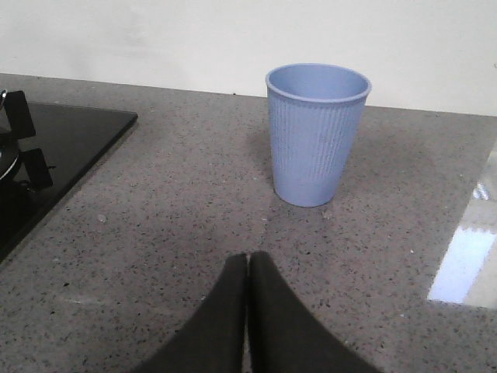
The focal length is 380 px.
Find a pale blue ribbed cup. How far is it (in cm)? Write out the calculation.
Pixel: (309, 175)
Endpoints: (318, 64), (318, 204)
Size in the image = 204 − 64 = 140 px
Physical size ≈ 12.2 cm
Distance from the camera = focal length × physical size ÷ size in the image = 380 × 12.2 ÷ 140 = 33.1 cm
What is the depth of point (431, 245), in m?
0.301
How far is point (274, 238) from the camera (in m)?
0.302
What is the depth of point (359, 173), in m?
0.384
